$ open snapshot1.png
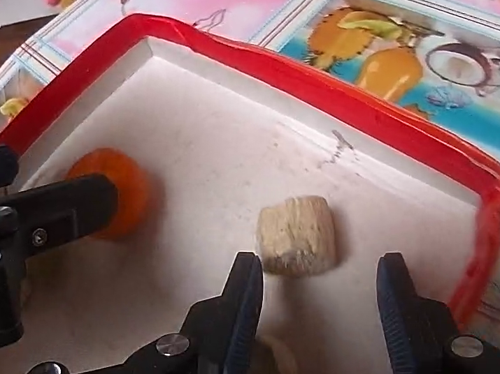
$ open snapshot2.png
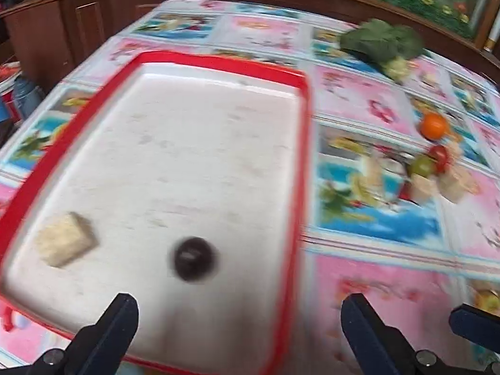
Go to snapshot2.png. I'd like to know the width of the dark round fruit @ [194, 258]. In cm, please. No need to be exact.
About 3 centimetres.
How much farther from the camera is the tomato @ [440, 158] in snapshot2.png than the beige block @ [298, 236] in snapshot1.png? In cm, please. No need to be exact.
10 centimetres.
